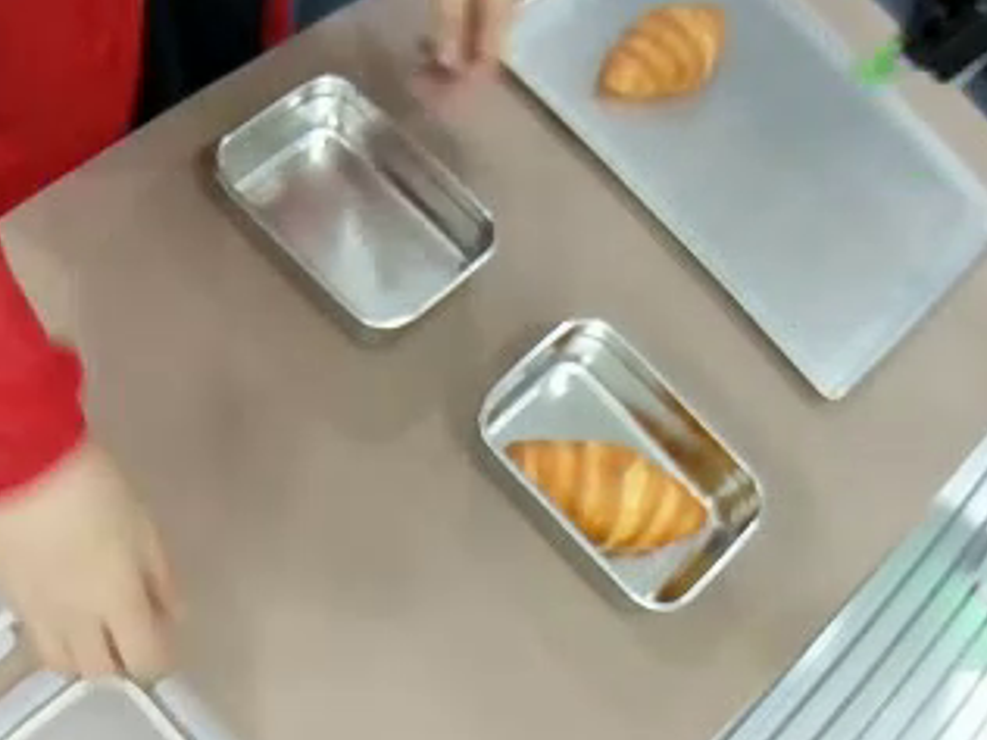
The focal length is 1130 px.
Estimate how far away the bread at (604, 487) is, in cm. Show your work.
Physical size ≈ 6.3 cm
Edge pixels: (574, 522), (636, 452)
Size in the image = √((636 − 574)² + (522 − 452)²) = 94 px
Distance from the camera = focal length × physical size / size in the image = 1130 × 6.3 / 94 = 75.7 cm
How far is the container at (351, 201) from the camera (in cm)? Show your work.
Physical size ≈ 18.5 cm
Edge pixels: (266, 110), (446, 297)
Size in the image = √((446 − 266)² + (297 − 110)²) = 260 px
Distance from the camera = focal length × physical size / size in the image = 1130 × 18.5 / 260 = 80.4 cm
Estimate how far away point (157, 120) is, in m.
0.791
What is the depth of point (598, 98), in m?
0.858
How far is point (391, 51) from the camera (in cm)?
84.0
